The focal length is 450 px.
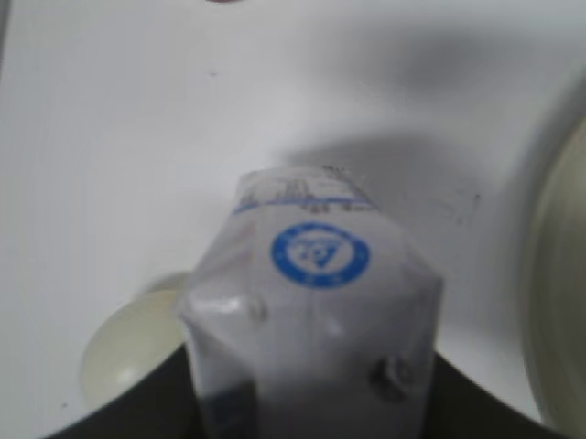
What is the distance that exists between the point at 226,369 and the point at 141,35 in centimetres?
16.2

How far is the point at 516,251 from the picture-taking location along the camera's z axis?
0.160 m

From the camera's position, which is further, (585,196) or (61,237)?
(61,237)

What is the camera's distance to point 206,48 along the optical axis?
0.593ft

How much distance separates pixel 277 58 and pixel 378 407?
141 mm

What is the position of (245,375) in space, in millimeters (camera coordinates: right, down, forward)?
(-7, 24, 63)

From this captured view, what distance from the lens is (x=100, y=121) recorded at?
19.3 centimetres

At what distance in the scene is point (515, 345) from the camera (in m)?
0.164

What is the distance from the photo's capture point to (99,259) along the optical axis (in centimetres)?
19.8

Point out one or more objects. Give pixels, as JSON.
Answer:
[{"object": "egg", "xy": [128, 343]}]

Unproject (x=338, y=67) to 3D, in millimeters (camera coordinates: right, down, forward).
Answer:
(17, -52, 170)

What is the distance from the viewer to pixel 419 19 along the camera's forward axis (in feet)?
0.535

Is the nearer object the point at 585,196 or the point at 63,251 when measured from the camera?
the point at 585,196

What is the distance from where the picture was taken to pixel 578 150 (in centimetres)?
14.6

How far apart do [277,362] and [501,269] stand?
128 mm

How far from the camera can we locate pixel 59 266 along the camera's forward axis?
203mm

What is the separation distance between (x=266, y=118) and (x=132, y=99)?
59 millimetres

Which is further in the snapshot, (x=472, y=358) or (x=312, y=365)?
(x=472, y=358)
